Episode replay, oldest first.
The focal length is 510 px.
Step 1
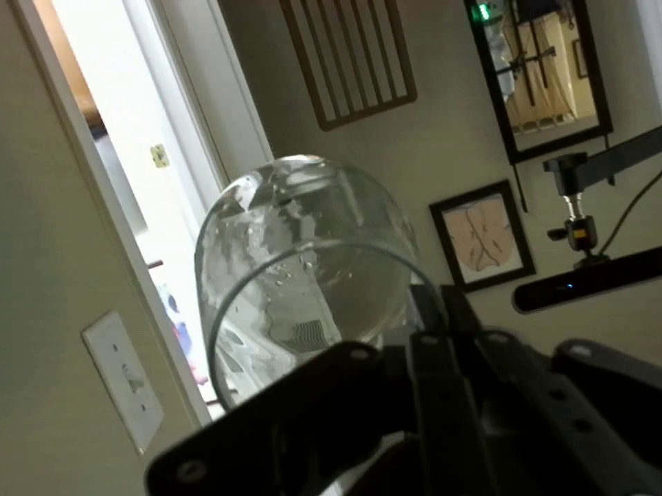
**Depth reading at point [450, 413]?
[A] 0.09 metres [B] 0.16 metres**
[A]

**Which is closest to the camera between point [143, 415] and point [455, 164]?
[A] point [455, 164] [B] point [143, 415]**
[B]

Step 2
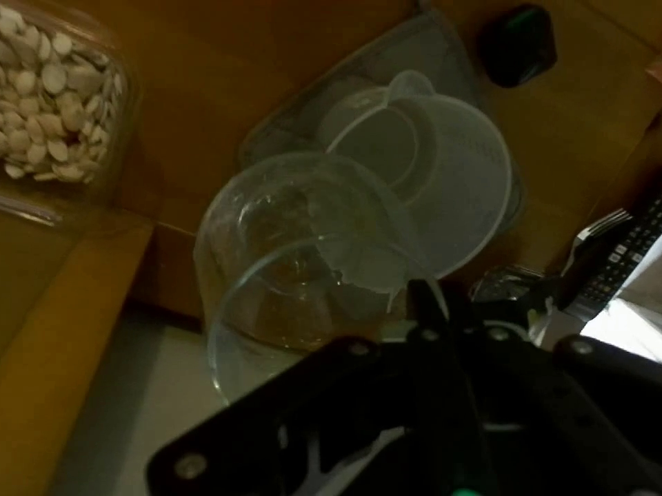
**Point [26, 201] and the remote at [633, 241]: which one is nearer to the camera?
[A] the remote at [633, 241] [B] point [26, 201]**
[B]

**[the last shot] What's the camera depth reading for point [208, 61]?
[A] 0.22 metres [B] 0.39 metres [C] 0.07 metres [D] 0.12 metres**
[B]

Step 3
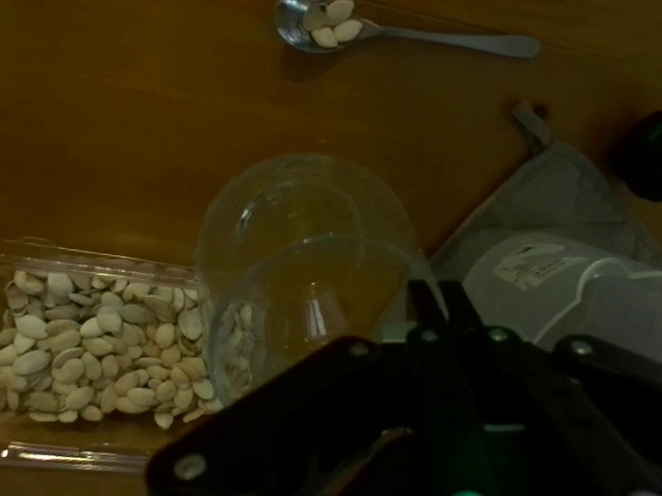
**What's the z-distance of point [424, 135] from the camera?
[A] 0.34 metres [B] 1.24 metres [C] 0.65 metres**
[A]

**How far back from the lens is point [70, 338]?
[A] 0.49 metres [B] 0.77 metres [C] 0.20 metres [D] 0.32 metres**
[D]

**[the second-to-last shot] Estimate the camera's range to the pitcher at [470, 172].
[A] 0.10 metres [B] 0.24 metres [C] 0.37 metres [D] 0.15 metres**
[C]

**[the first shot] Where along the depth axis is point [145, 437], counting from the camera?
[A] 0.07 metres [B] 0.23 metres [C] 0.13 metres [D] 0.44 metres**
[D]

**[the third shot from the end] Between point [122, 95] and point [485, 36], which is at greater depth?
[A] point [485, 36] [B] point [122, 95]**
[A]

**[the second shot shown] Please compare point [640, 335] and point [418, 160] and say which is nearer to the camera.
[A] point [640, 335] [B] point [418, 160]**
[B]

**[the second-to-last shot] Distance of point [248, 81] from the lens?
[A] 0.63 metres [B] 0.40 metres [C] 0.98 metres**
[B]

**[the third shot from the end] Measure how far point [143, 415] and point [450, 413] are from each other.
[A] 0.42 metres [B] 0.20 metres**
[A]

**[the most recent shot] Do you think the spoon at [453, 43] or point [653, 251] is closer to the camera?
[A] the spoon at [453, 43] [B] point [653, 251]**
[A]

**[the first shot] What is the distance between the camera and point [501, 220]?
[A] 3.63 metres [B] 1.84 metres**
[B]

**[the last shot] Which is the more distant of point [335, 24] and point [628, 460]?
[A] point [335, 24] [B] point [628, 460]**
[A]

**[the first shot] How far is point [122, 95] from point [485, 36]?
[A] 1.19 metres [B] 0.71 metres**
[A]

